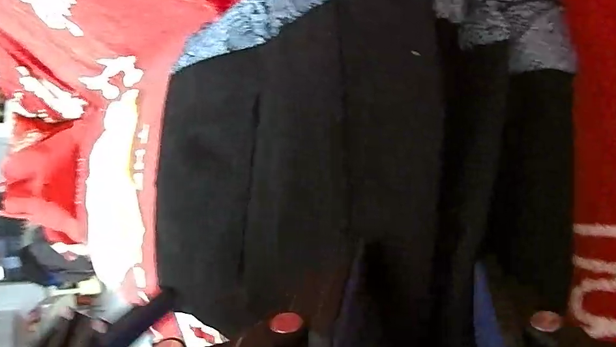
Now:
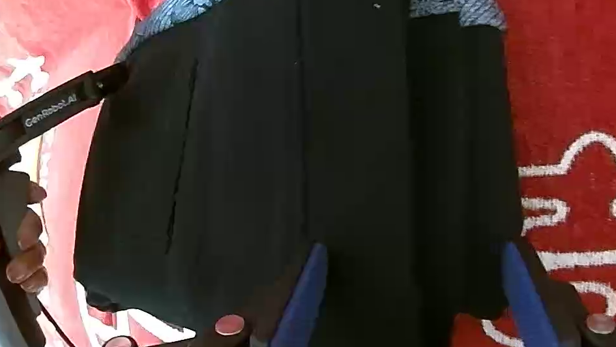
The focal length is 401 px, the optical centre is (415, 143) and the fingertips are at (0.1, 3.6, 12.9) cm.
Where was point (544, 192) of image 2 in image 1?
[608, 255]
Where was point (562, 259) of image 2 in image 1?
[615, 326]
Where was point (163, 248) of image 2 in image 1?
[236, 271]
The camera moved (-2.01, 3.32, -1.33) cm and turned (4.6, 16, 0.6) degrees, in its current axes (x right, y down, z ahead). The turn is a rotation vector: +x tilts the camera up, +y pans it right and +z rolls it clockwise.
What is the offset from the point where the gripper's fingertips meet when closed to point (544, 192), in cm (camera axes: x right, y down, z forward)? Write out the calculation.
Match in image 1: (608, 255)
Lens distortion: too large to triangulate
Depth: about 16.2 cm
Right of the camera: about 5.5 cm
Down from the camera: about 2.1 cm
From the fingertips = (right, down, depth) - fingertips = (5.5, 2.1, 16.2) - (0.1, 3.6, 12.9) = (5.4, -1.5, 3.3) cm
Between the fingers? no
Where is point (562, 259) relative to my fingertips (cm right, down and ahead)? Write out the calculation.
Match in image 1: (615, 326)
Lens distortion: too large to triangulate
Depth: about 15.4 cm
Right of the camera: about 6.1 cm
Down from the camera: about 4.8 cm
From the fingertips = (right, down, depth) - fingertips = (6.1, 4.8, 15.4) - (0.1, 3.6, 12.9) = (6.0, 1.2, 2.5) cm
Between the fingers? no
